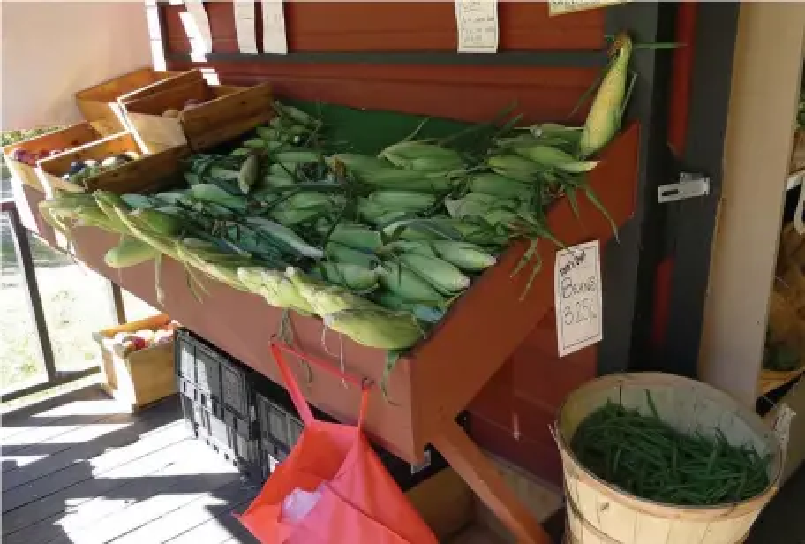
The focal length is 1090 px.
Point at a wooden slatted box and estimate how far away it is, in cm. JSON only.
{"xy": [198, 119], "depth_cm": 304.5}
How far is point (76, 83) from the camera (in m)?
3.817
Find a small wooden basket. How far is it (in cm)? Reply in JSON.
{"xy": [119, 175], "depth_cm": 283.6}
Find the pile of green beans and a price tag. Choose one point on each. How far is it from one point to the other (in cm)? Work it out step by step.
Pile of green beans: pixel (666, 460), depth ≈ 240.9 cm
Price tag: pixel (578, 297), depth ≈ 231.5 cm
Gap in the image plane ≈ 41.6 cm
Depth gap = 240.9 − 231.5 = 9.4 cm
Straight-line distance = √(gap in the image plane² + depth gap²) = √(41.6² + 9.4²) = 42.6 cm
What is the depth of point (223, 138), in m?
3.124
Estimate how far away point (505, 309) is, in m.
2.127
